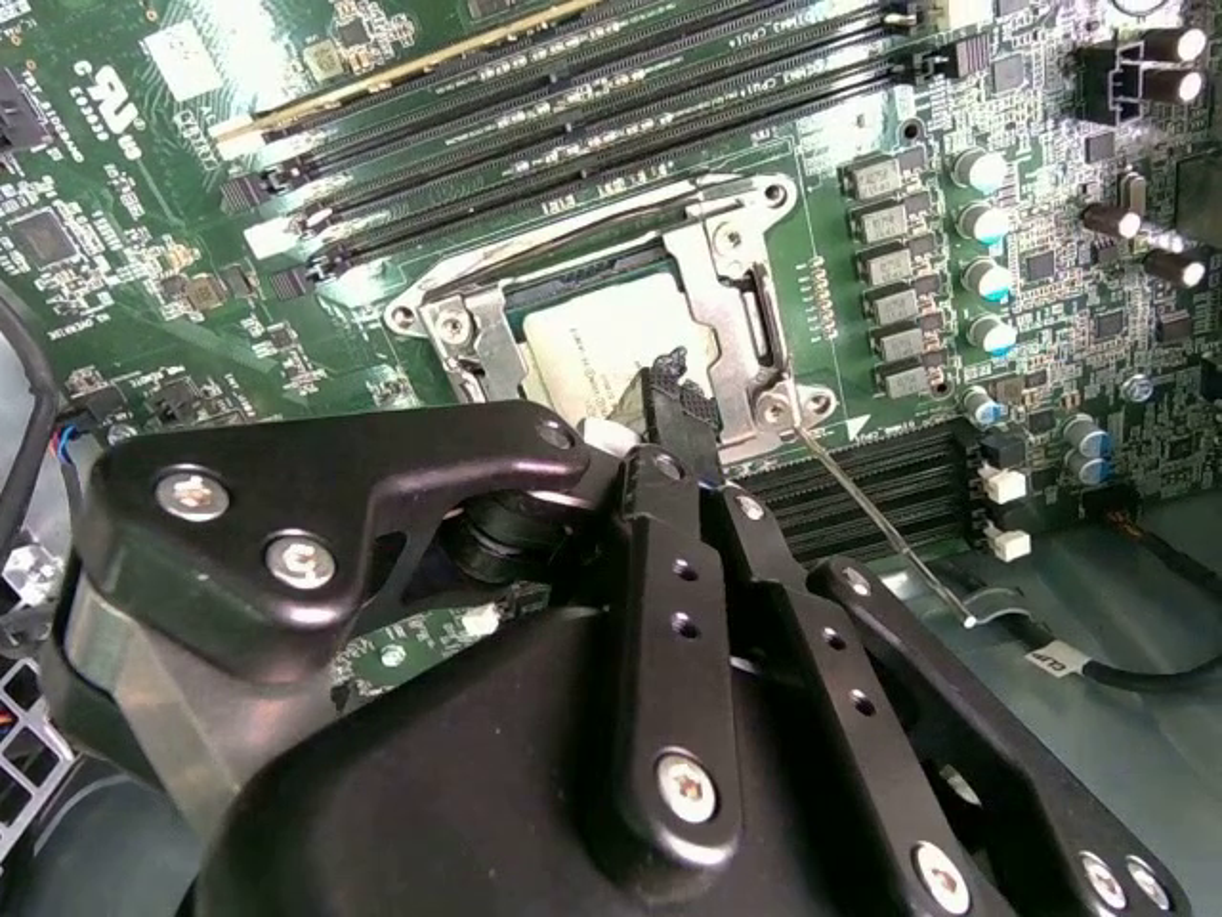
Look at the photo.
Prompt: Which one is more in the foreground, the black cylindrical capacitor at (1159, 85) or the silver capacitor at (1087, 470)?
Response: Going with the black cylindrical capacitor.

